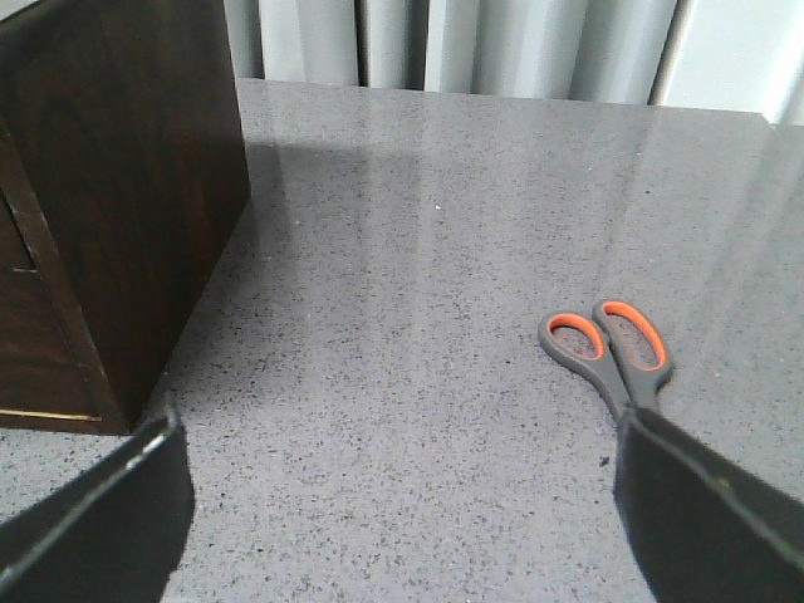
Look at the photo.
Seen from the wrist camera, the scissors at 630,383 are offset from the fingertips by 134mm to the right.
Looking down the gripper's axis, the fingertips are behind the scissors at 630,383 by 220mm.
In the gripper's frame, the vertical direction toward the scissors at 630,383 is down.
